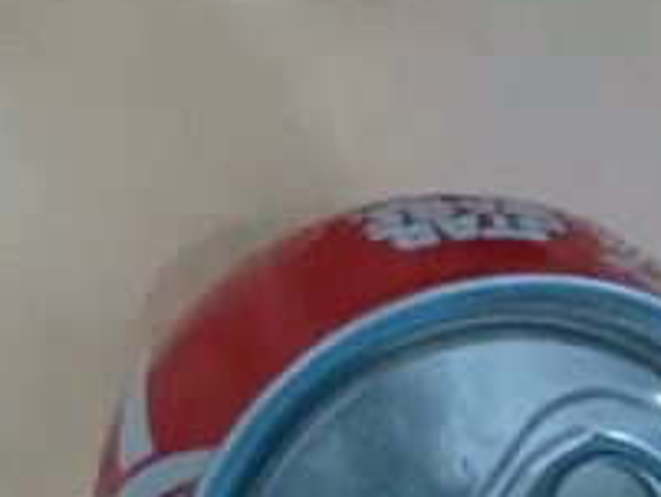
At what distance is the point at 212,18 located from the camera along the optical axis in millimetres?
216

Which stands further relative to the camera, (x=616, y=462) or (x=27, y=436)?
(x=27, y=436)

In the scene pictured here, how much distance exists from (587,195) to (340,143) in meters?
0.052

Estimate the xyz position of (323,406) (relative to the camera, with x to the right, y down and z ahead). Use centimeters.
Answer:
(0.0, 1.2, 7.7)

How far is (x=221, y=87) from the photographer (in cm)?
21.6

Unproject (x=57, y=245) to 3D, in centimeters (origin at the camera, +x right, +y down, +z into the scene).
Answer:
(-5.4, 0.0, 21.4)

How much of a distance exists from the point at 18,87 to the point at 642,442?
164 millimetres

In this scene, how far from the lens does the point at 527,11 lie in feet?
0.723

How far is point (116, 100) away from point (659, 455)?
0.512ft

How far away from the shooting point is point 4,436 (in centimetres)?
21.3

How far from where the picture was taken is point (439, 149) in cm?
21.9

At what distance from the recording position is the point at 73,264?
21.4 cm

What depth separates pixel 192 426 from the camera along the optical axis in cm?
8.3

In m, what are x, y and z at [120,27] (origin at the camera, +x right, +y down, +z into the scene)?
(-0.041, -0.042, 0.215)

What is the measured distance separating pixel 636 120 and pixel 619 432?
0.502 feet

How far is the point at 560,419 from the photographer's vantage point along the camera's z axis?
0.260 ft

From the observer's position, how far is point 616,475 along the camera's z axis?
8.0 cm

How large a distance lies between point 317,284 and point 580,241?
21 millimetres

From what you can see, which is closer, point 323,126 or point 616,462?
point 616,462

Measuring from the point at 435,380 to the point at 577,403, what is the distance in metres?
0.011
